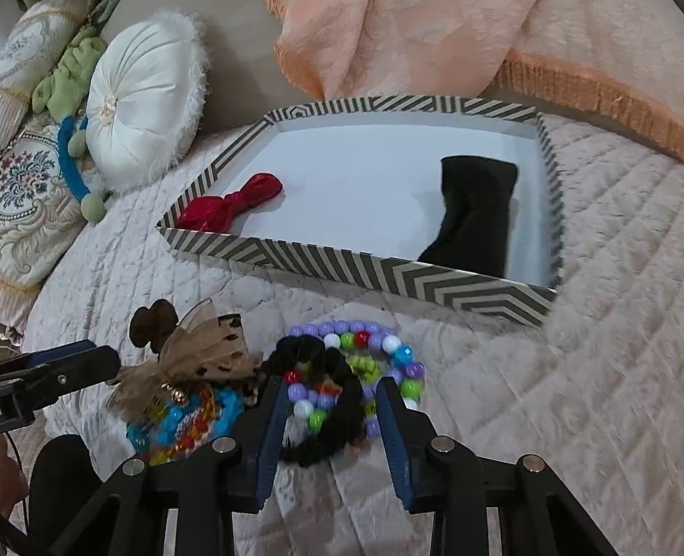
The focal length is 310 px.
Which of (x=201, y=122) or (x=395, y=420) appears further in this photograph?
(x=201, y=122)

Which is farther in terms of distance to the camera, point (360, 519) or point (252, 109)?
point (252, 109)

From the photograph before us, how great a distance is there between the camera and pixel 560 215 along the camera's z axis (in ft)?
0.477

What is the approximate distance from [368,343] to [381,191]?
13.8 centimetres

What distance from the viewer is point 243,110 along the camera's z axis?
526 millimetres

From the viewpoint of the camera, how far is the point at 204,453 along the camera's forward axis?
0.209 feet

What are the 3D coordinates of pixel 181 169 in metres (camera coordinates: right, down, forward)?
(-0.271, -0.192, 0.453)

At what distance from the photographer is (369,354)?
15.8cm

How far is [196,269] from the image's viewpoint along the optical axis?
0.847ft

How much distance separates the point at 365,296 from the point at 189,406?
5.08 inches

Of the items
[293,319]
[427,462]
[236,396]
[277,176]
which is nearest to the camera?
[427,462]

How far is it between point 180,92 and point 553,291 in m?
0.544

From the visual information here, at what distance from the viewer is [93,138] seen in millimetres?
457

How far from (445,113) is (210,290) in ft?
0.949

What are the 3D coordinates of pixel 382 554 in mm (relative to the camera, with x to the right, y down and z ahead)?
(20, 121, 94)

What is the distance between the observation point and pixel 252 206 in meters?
0.281

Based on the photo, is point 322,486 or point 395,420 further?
point 322,486

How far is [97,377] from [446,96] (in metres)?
0.368

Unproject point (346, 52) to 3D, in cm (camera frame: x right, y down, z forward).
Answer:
(1.0, -30.4, 33.2)

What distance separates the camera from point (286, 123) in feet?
1.225

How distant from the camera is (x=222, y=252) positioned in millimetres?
238

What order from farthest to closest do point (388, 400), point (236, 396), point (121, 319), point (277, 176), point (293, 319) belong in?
point (277, 176) > point (121, 319) > point (293, 319) > point (236, 396) > point (388, 400)

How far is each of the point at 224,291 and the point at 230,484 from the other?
0.187 meters
